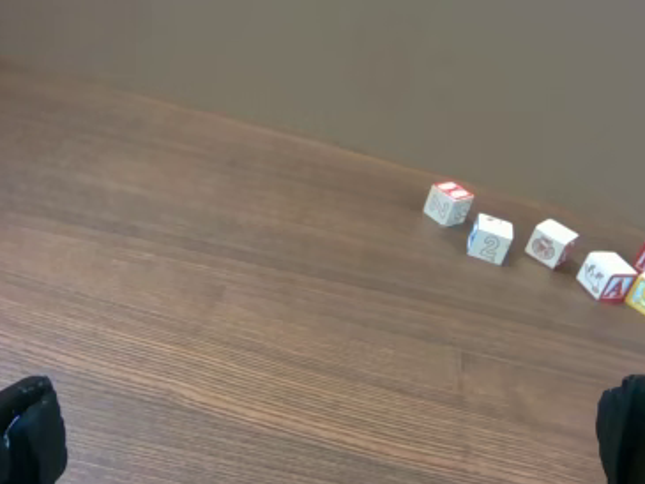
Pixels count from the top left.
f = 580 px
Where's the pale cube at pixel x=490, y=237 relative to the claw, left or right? right
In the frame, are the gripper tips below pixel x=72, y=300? yes
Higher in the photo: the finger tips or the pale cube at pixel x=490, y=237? the pale cube at pixel x=490, y=237
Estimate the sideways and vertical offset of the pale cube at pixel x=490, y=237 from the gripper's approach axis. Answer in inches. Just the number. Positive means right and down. (5.0, 6.7)
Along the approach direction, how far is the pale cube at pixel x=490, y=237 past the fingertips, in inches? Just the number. 14.1
